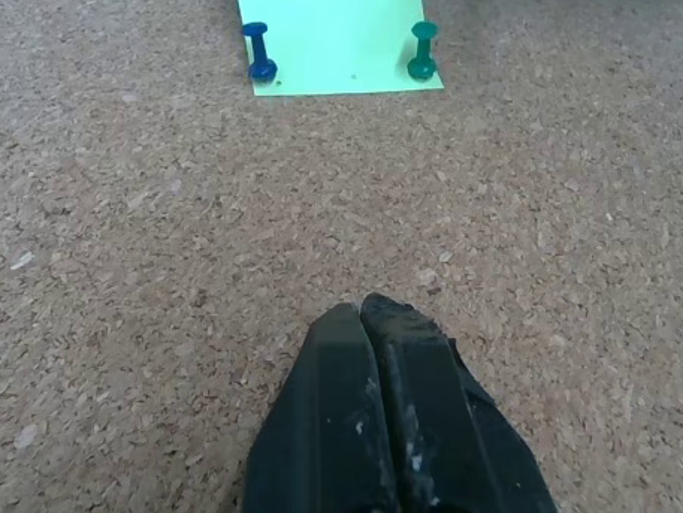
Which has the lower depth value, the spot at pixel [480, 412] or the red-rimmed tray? not found
What depth does the camera see the blue pushpin at in centimetres? Digits only. 15.2
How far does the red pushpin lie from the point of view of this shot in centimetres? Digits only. red pushpin not found
